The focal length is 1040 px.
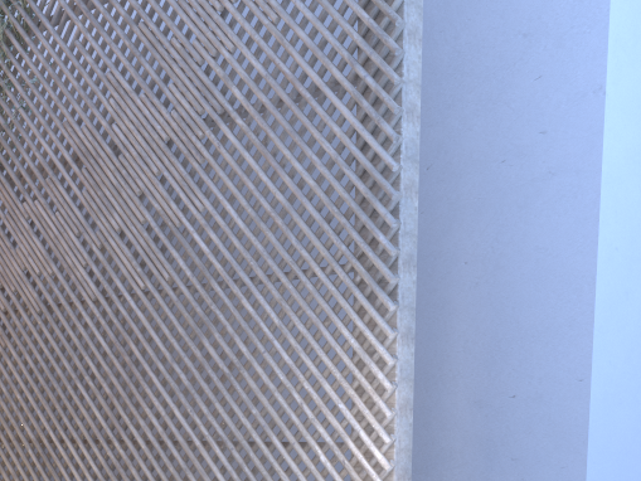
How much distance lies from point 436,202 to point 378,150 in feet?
3.85

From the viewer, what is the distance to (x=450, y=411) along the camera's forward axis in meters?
5.49

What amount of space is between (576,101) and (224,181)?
64.8 inches

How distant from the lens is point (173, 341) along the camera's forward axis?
5394mm

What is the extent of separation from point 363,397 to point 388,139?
1.07 metres

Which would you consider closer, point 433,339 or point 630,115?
point 630,115

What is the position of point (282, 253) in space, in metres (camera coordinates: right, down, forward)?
(-0.17, 0.07, 4.97)

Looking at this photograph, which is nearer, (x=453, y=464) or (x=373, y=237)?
(x=373, y=237)

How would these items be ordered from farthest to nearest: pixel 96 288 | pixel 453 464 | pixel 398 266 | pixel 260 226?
pixel 96 288 > pixel 453 464 > pixel 260 226 > pixel 398 266

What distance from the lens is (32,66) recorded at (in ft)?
21.1

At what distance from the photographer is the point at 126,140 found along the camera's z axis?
19.0 feet

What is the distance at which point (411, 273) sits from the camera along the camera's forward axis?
185 inches

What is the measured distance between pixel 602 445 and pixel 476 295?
1018mm

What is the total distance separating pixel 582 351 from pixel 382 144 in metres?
1.32

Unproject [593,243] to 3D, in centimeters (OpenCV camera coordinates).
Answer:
(124, 4, 504)

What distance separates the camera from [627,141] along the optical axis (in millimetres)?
5242

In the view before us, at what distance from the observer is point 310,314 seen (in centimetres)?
481

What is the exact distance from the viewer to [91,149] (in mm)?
5989

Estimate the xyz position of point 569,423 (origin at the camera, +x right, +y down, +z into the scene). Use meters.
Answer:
(1.18, 0.84, 4.96)

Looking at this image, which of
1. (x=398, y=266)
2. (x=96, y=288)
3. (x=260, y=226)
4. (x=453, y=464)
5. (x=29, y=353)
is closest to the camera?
(x=398, y=266)

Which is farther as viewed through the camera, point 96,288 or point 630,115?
point 96,288

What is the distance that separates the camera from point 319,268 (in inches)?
190

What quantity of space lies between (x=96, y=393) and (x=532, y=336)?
236 cm
